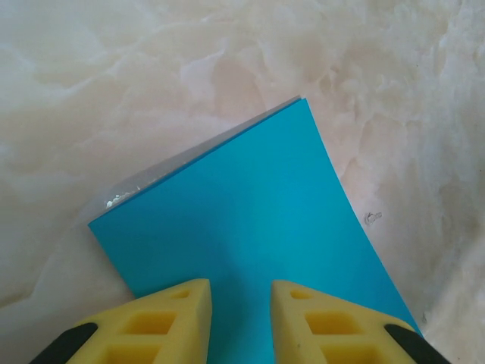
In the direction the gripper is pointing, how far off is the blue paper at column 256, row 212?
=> 24 mm
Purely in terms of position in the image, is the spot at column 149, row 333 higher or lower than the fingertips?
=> lower
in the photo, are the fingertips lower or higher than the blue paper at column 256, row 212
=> lower
